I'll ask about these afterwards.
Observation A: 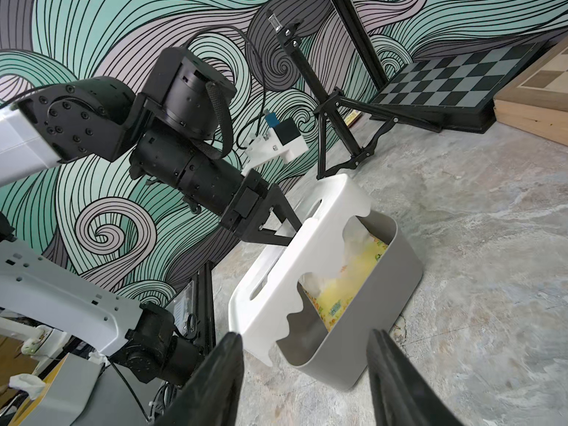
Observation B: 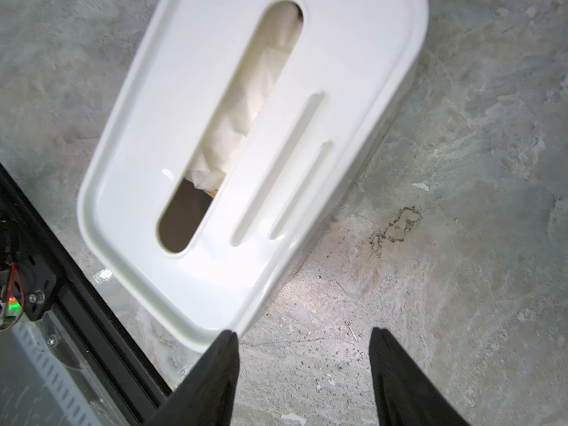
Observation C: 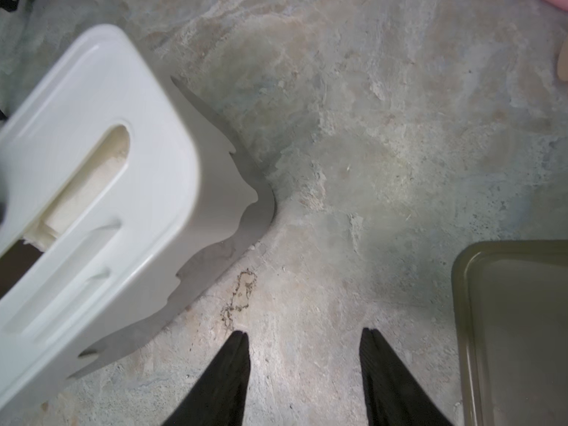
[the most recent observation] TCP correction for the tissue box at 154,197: 6cm left, 4cm up
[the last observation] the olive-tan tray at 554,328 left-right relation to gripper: right
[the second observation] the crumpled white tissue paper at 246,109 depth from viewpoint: 12cm
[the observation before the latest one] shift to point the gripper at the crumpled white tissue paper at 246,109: 3cm left, 7cm up
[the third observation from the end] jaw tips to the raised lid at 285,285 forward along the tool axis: 12cm
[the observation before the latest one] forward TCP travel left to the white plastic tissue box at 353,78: 5cm
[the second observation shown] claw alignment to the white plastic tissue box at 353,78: 2cm right, 8cm up
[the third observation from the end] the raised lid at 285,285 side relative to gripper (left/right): left
